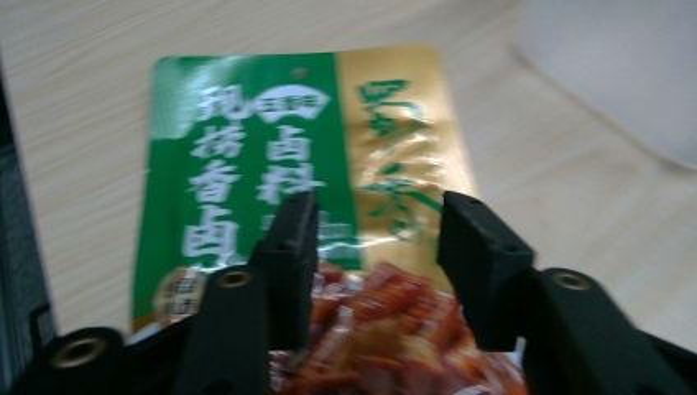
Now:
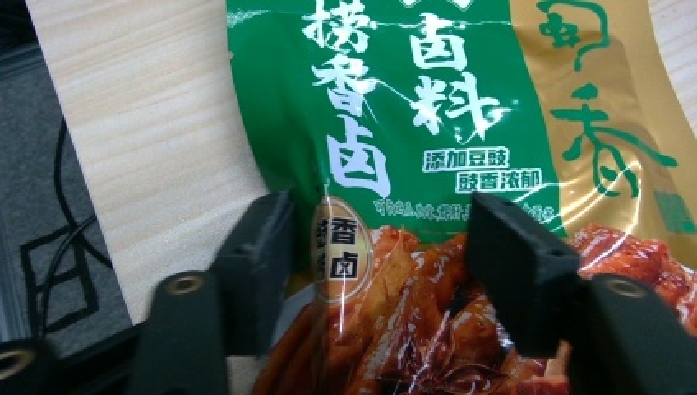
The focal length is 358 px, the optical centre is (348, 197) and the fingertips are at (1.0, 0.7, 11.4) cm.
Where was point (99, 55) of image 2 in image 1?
[63, 164]
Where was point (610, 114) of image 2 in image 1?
[411, 181]
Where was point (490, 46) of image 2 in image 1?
[329, 143]
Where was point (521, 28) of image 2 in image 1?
[350, 127]
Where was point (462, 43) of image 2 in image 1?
[310, 143]
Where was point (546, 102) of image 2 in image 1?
[363, 178]
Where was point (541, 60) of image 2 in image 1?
[365, 148]
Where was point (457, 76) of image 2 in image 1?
[295, 164]
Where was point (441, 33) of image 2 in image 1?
[292, 137]
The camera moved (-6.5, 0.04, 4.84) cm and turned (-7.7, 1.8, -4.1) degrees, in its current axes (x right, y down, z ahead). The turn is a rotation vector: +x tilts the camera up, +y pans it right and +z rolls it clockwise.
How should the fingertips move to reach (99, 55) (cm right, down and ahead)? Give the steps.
In image 1: (63, 164)
Lens distortion: small
With the camera's turn undone = (63, 164) rotated by (7.7, -1.8, 4.1) degrees = (41, 91)
Disparity in x = 41 - 99 = -58 px
Pixels from centre = 41 - 348 = -307 px
Depth = (focal length · move right - pixels from centre · move ahead) / disparity = (358 · (-6.5) - (-307) · 4.84) / (-58) = (-2327 - (-1485.88)) / (-58) = -841.12 / (-58) = 14.5 cm
Right of the camera = (x - centre x) · depth / focal length = (99 - 348) · 14.5 / 358 = -10.1 cm
Down from the camera = (y - centre y) · depth / focal length = (55 - 197) · 14.5 / 358 = -5.8 cm
From the fingertips = (right, down, depth) - fingertips = (-10.1, -5.8, 14.5) - (1.0, 0.7, 11.4) = (-11.1, -6.5, 3.1) cm
Between the fingers? no
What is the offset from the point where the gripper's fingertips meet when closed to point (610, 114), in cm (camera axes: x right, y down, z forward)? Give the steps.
In image 1: (411, 181)
Lens distortion: small
With the camera's turn undone = (411, 181) rotated by (7.7, -1.8, 4.1) degrees = (403, 137)
Disparity in x = 403 - 610 = -207 px
Pixels from centre = 403 - 348 = 55 px
Depth = (focal length · move right - pixels from centre · move ahead) / disparity = (358 · (-6.5) - 55 · 4.84) / (-207) = (-2327 - 266.2) / (-207) = -2593.2 / (-207) = 12.5 cm
Right of the camera = (x - centre x) · depth / focal length = (610 - 348) · 12.5 / 358 = 9.1 cm
Down from the camera = (y - centre y) · depth / focal length = (114 - 197) · 12.5 / 358 = -2.9 cm
From the fingertips = (right, down, depth) - fingertips = (9.1, -2.9, 12.5) - (1.0, 0.7, 11.4) = (8.1, -3.6, 1.1) cm
Between the fingers? no
